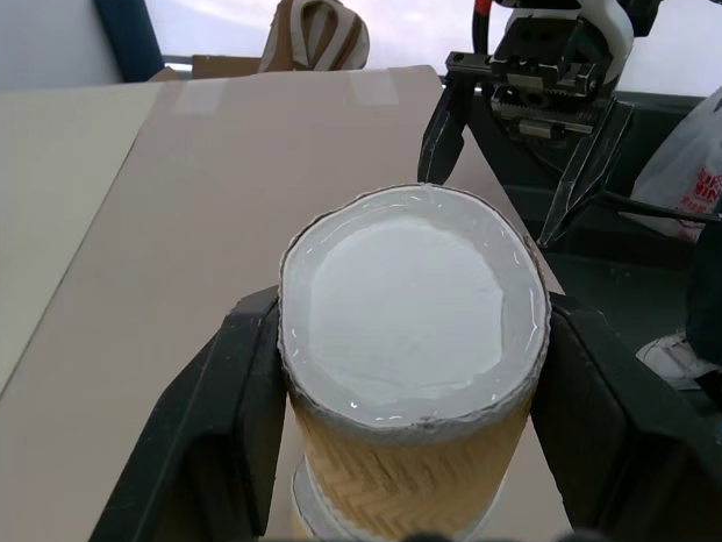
Compare the spot at <270, 63> with the spot at <527, 405>: which one is closer to the camera?
A. the spot at <527, 405> B. the spot at <270, 63>
-> A.
Which is at a greater distance from the camera, the spot at <455, 126> or the spot at <237, 386>?
A. the spot at <237, 386> B. the spot at <455, 126>
-> B.
Let me know the depth of the spot at <359, 282>.
A. 5.6 inches B. 9.3 inches C. 15.3 inches D. 3.4 inches
-> D.
Nearer to camera: the spot at <567, 133>, or the spot at <226, 91>?
A. the spot at <226, 91> B. the spot at <567, 133>
-> B.
Give an estimate of the distance between the spot at <567, 133> and the spot at <455, 126>.
A. 2.5 inches B. 9.2 inches C. 4.8 inches
-> A.
